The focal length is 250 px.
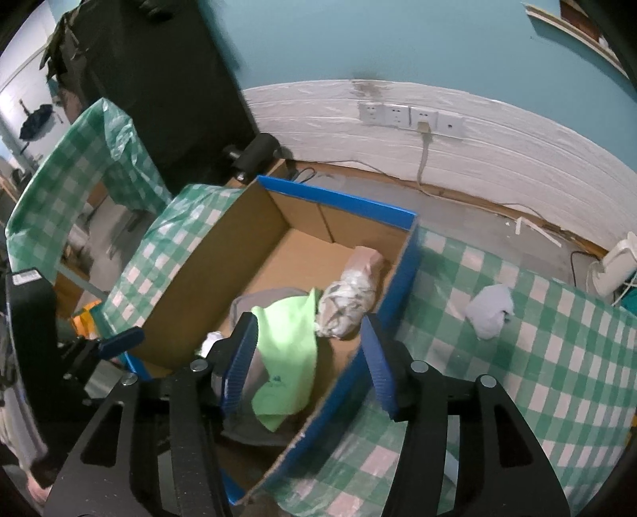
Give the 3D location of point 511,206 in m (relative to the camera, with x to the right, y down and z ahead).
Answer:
(0.728, -0.184, 0.642)

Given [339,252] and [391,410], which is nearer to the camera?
[391,410]

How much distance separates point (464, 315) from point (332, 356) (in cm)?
17.1

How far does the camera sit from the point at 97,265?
1.227 metres

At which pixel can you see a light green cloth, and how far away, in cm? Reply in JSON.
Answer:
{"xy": [287, 342], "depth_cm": 25.8}

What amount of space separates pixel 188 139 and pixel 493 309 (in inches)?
37.73

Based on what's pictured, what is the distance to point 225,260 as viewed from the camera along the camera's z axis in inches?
12.91

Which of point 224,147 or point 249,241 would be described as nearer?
point 249,241

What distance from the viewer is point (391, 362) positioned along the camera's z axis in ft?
0.267

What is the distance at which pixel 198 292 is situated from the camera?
1.008 ft

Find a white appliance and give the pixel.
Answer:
[615, 267]

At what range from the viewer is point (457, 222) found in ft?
2.411

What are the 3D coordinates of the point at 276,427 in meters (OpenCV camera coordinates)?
(-0.032, 0.166, 0.198)

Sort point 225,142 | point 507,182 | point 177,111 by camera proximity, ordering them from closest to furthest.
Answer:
point 507,182 → point 177,111 → point 225,142

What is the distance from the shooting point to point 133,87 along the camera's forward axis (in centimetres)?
47.5

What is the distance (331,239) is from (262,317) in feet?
0.481

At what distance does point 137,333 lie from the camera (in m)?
0.183

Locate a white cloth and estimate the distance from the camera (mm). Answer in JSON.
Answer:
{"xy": [490, 310], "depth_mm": 213}

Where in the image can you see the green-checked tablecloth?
(538,378)

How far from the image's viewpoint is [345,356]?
269 millimetres

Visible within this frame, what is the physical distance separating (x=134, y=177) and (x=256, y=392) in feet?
1.913
